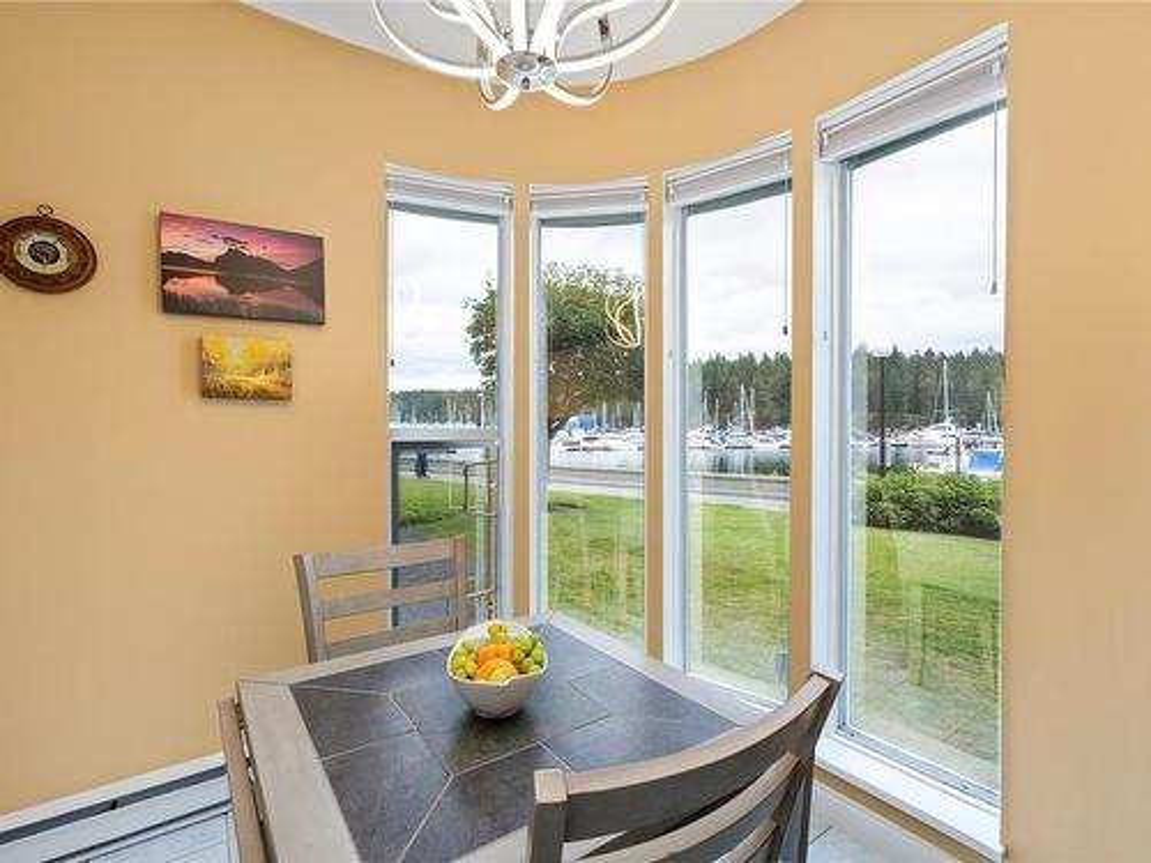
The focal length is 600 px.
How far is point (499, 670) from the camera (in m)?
1.196
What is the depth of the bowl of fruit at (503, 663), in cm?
120.9
